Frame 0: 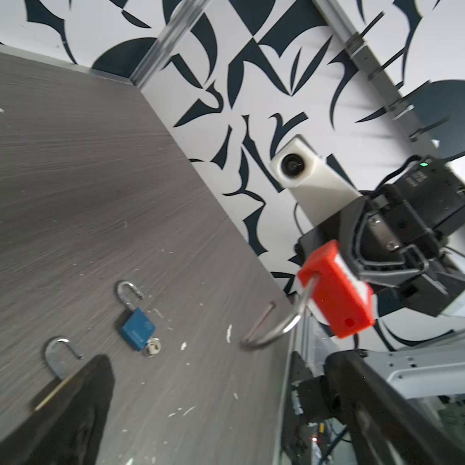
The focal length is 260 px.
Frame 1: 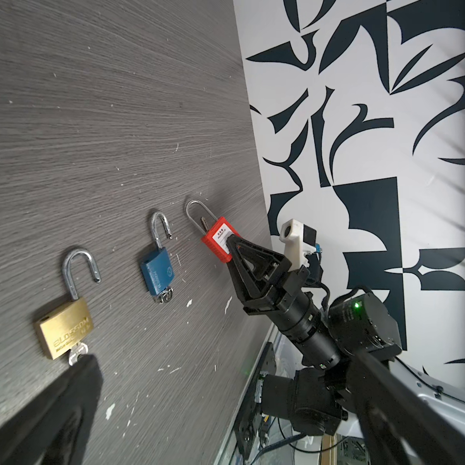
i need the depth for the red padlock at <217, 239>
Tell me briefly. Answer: Maybe 34.2 cm.
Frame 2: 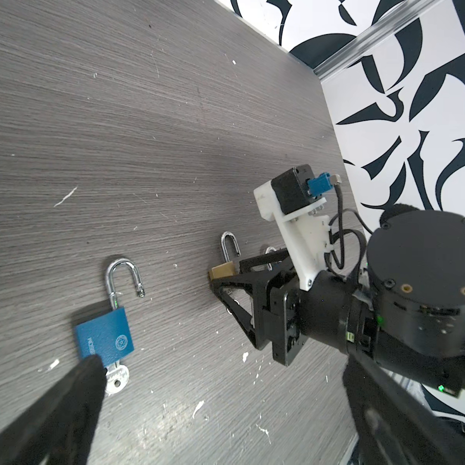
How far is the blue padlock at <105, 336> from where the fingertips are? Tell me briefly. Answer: approx 13.6 cm
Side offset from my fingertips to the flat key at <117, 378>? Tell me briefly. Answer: About 8.0 cm to the left.
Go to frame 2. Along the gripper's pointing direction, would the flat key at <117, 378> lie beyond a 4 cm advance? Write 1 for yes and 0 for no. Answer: 1
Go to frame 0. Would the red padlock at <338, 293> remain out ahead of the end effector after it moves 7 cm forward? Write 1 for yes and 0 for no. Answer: 0
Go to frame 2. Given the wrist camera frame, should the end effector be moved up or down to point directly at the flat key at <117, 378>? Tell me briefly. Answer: Camera frame says down.
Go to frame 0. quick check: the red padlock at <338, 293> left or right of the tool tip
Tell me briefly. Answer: Looks like right.
